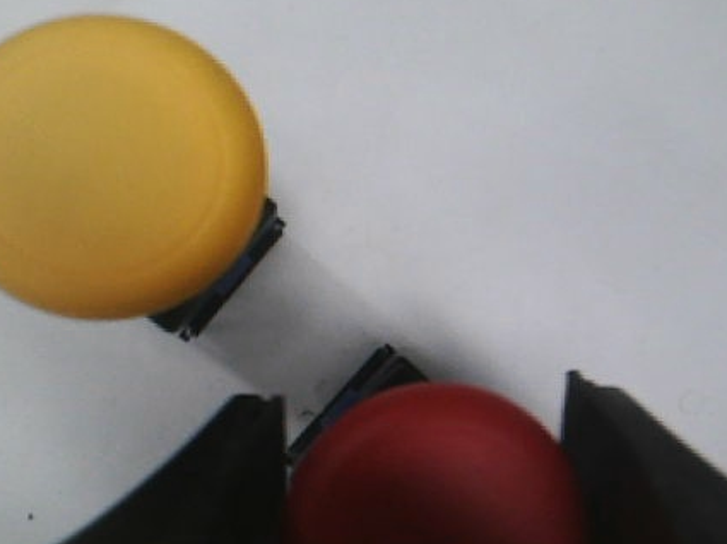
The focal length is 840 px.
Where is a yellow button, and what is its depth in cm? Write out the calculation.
Pixel: (100, 168)
Edges: (9, 295), (206, 53)
Apparent span = sqrt((206 - 9)^2 + (295 - 53)^2) = 312 px
Real span ≈ 3.8 cm
Distance from the camera = focal length * real span / apparent span = 840 * 3.8 / 312 = 10.2 cm
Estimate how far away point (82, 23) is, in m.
0.104
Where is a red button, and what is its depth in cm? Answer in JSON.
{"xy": [437, 538], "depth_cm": 10.1}
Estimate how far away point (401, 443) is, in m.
0.103
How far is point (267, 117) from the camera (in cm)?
18.2
